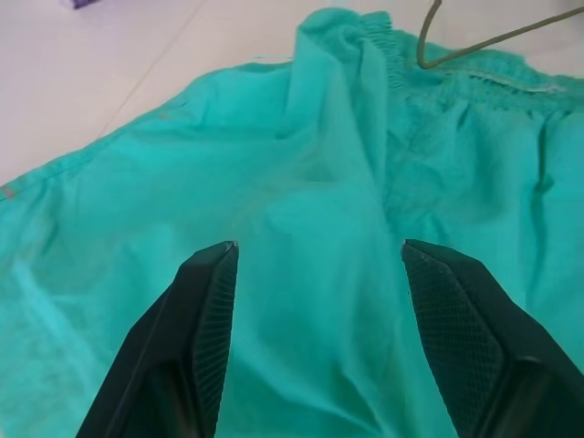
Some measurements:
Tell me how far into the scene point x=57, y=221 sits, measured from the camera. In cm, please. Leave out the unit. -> 20.7
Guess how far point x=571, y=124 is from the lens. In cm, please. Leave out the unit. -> 20.2
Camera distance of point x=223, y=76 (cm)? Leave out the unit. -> 24.5
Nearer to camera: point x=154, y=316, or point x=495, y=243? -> point x=154, y=316
